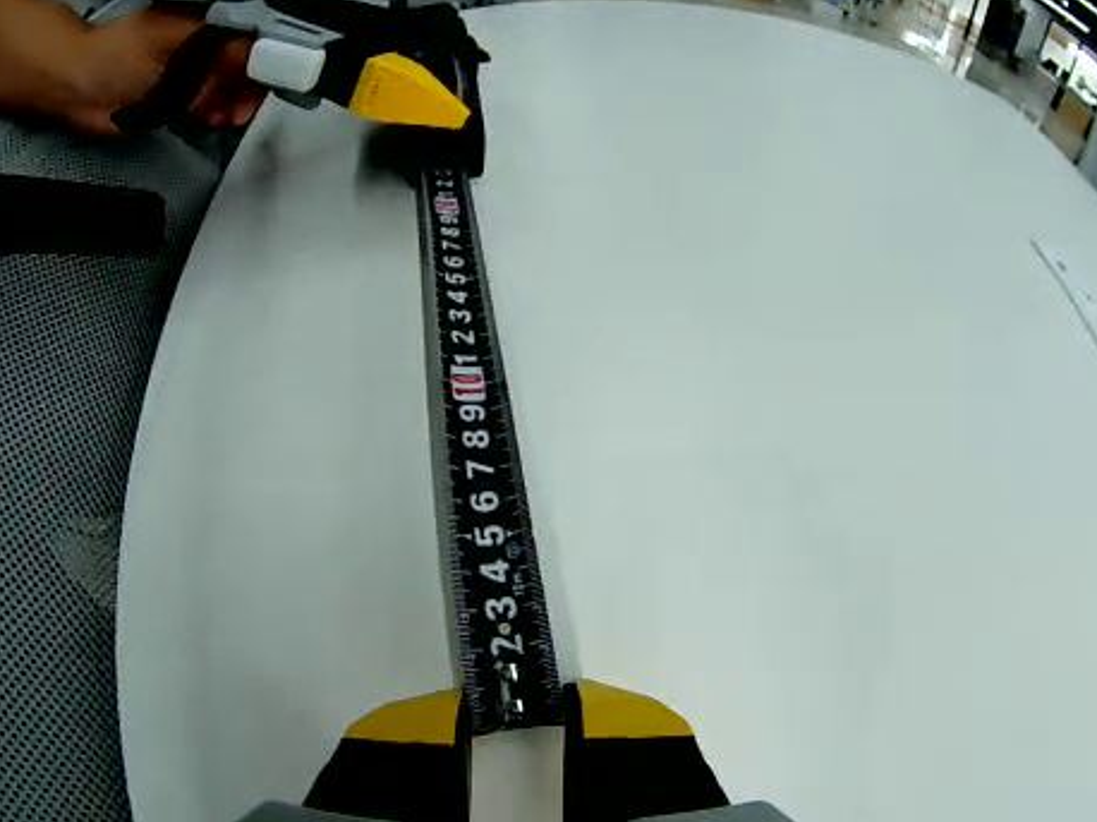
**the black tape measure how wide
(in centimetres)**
2.2 centimetres

